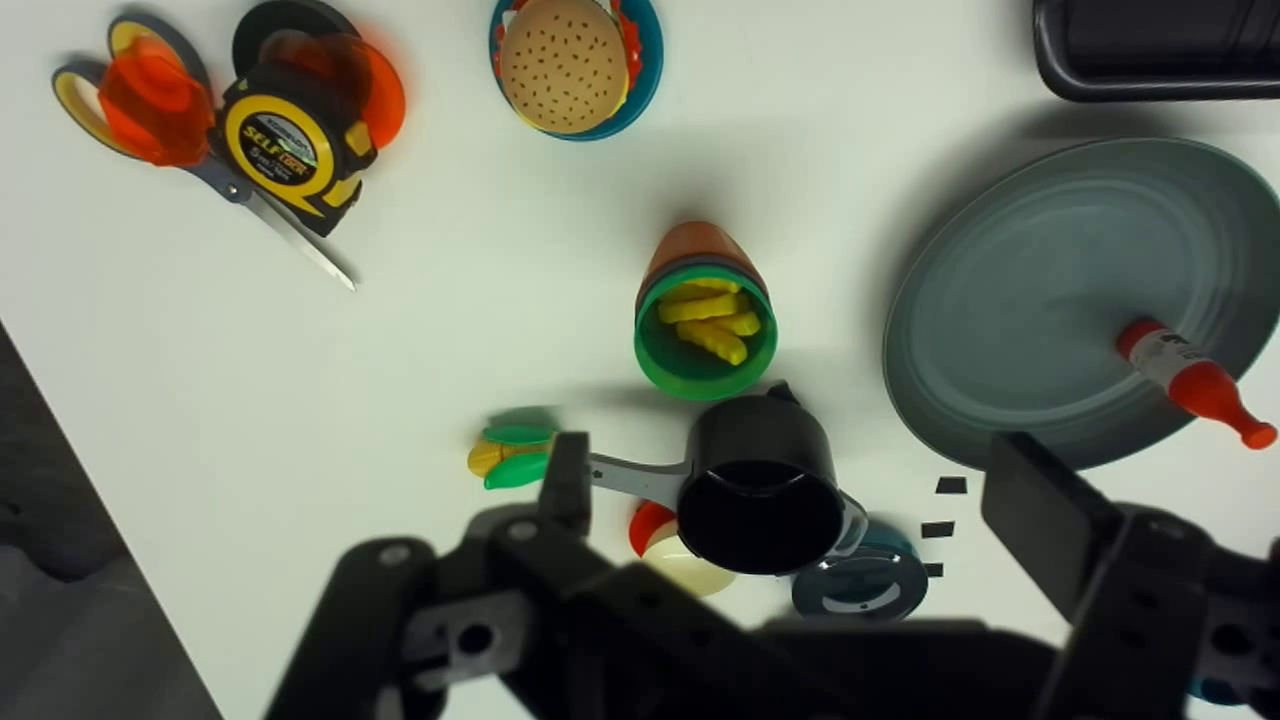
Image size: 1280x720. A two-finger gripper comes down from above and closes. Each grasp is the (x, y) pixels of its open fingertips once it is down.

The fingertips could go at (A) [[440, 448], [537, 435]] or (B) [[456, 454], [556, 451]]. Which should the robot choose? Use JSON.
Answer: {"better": "B", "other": "finger_hits_object"}

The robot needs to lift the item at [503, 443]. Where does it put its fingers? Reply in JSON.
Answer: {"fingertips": [[462, 460], [557, 426]]}

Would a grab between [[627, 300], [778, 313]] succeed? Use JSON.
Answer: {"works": true}

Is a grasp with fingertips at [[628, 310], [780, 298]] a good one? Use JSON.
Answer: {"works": true}

